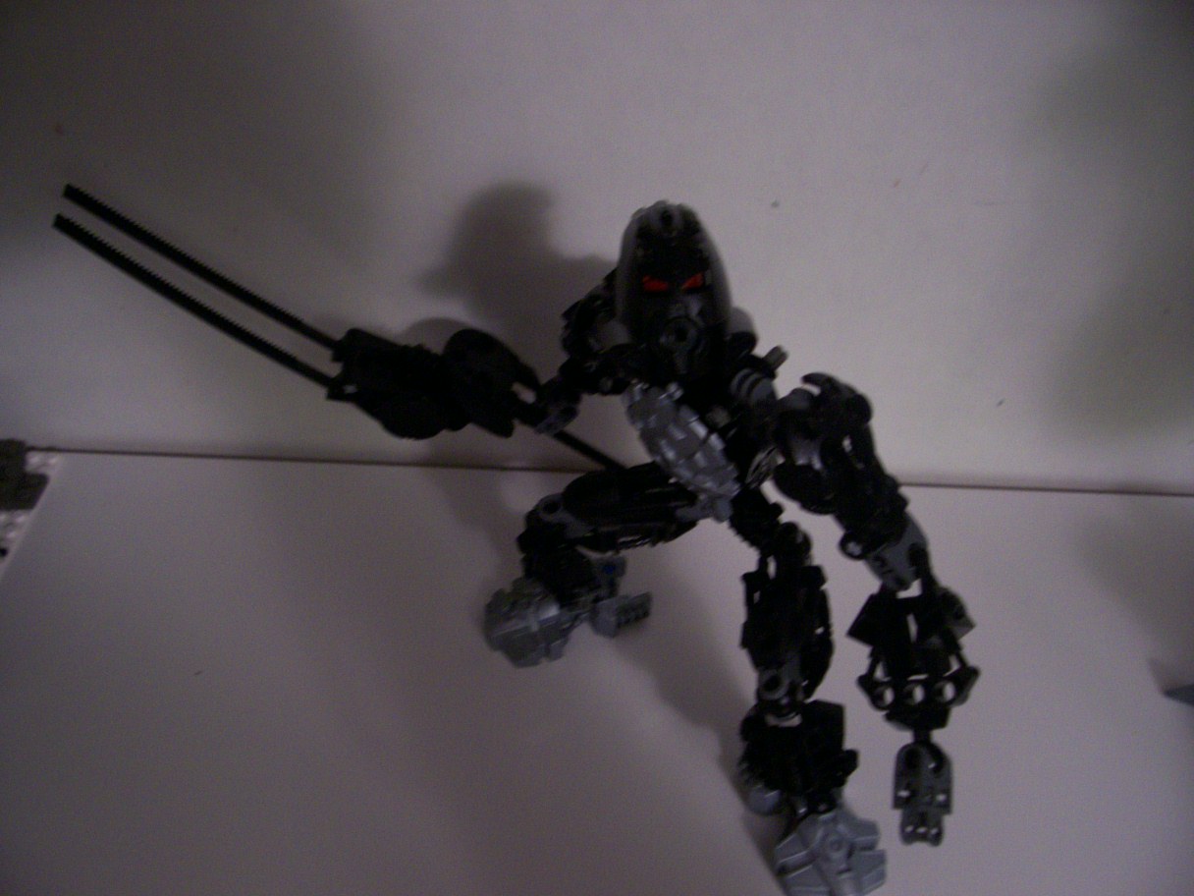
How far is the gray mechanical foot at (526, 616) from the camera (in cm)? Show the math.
Endpoints: (490, 598), (563, 651)
Real size ≈ 3.1 cm
Apparent size = √((563 - 490)² + (651 - 598)²) = 90 px
Focal length ≈ 1170 px
Depth = focal length · real size / apparent size = 1170 · 3.1 / 90 = 40.3 cm
